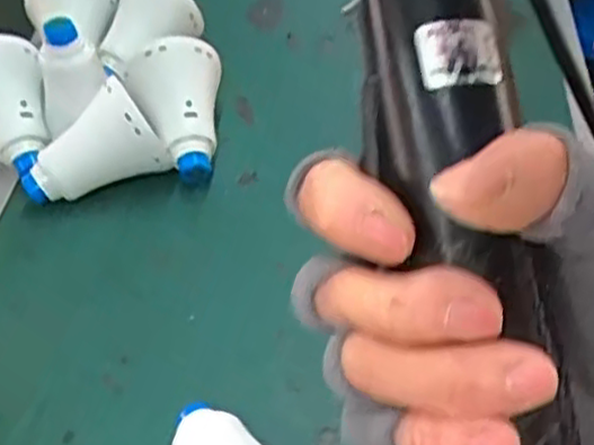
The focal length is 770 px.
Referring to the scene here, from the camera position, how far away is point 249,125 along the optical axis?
0.536 metres

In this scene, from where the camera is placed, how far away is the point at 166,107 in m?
0.496

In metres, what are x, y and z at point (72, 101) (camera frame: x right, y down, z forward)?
(-0.140, -0.076, 0.497)

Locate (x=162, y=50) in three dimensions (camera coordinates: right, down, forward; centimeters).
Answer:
(-8.4, -10.9, 49.5)

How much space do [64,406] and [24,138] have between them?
0.616 ft

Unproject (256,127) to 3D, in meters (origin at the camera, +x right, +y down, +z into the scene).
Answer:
(-0.027, -0.064, 0.530)

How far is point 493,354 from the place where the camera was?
17.1 centimetres

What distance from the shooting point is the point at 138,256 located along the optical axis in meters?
0.460

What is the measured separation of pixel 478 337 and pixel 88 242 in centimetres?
33.5

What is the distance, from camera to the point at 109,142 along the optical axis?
1.527 feet

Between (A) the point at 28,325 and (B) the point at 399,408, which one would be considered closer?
(B) the point at 399,408

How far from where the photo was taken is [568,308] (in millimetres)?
191

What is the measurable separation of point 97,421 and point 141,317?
0.064m

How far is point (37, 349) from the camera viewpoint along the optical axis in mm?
416

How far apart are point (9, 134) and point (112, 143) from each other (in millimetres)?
80

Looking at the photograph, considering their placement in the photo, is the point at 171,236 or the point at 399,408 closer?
the point at 399,408

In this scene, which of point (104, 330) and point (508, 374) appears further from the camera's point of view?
point (104, 330)

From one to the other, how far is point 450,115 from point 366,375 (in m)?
0.067

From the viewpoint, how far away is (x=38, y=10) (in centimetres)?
56.5

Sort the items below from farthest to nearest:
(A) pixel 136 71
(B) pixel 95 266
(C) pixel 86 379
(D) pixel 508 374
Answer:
1. (A) pixel 136 71
2. (B) pixel 95 266
3. (C) pixel 86 379
4. (D) pixel 508 374

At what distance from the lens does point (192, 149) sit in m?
0.488

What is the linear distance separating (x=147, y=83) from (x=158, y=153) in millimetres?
55

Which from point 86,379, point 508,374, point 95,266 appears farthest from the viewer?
point 95,266
